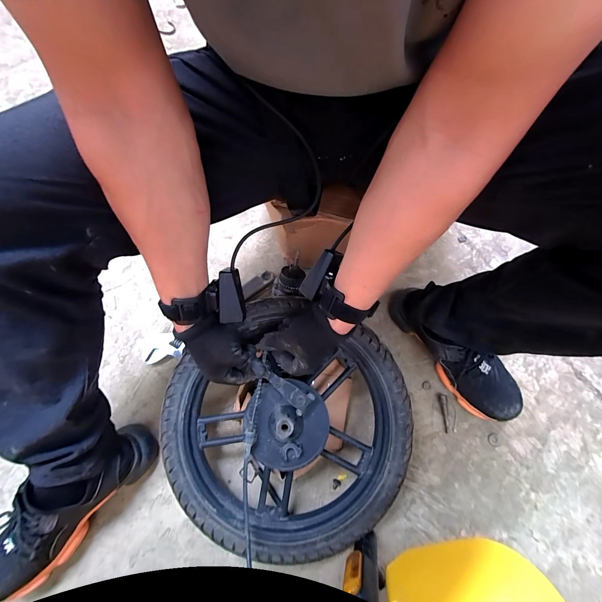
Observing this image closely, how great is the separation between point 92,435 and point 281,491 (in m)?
0.299

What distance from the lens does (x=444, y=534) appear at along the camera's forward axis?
0.453m

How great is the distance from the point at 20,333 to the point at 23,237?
0.364 feet

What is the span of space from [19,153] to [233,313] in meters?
0.238

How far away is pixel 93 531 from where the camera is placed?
0.462 metres

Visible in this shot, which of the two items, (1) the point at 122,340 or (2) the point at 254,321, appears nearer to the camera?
(2) the point at 254,321

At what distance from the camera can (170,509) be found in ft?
1.554

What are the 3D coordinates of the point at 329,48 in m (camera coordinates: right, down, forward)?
(0.020, -0.173, 0.192)

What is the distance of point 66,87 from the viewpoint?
0.195 m

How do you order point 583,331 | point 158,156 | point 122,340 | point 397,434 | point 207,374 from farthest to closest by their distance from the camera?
point 122,340
point 397,434
point 207,374
point 583,331
point 158,156

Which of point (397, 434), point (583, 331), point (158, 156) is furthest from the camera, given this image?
point (397, 434)

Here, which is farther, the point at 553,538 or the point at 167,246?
the point at 553,538

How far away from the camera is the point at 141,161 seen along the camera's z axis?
232 millimetres

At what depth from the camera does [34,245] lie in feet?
0.840

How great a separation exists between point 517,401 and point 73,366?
0.641 meters

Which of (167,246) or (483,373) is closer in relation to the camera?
(167,246)

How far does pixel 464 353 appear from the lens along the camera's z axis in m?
0.445

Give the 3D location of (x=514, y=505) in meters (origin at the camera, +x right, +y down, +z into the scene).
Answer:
(0.351, 0.336, 0.462)

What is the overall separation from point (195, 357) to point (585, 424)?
2.184ft

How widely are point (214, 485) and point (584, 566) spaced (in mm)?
585

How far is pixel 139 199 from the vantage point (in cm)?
24.8

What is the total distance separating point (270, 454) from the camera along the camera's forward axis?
0.411 m

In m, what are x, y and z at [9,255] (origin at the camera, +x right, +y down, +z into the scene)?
(-0.259, -0.040, 0.250)
